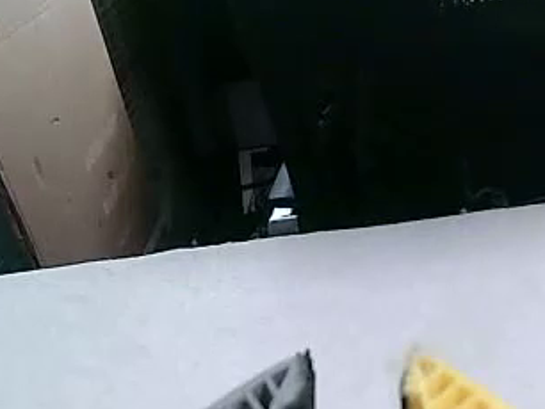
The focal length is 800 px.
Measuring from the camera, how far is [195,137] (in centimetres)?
197.8

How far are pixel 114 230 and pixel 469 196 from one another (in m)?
0.905

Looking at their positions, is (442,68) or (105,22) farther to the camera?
(105,22)

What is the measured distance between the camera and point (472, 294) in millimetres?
391

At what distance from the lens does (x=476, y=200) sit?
2.179 ft

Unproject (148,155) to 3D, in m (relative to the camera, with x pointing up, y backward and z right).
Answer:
(0.099, -1.671, -0.247)

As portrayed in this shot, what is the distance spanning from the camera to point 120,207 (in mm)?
1492

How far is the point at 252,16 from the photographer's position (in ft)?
1.962

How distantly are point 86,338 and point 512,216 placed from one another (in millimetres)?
240

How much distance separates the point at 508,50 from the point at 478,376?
0.301 m

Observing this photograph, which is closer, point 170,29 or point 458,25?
point 458,25

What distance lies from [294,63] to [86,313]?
269mm

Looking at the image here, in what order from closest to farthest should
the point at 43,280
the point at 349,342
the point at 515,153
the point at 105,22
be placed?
the point at 349,342 → the point at 43,280 → the point at 515,153 → the point at 105,22

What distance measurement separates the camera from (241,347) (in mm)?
394

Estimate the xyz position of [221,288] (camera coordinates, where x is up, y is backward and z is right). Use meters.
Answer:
(-0.046, -0.444, -0.027)

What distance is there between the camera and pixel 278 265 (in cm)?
45.2

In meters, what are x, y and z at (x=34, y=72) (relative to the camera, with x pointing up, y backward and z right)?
(0.196, -1.252, -0.348)

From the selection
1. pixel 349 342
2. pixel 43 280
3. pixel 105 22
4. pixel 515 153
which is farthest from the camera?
pixel 105 22

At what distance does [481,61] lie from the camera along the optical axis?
57.4 centimetres

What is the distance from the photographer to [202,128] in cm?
198.9

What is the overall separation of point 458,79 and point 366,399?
0.318 metres

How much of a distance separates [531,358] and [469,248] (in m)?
0.097

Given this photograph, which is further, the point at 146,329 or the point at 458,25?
the point at 458,25
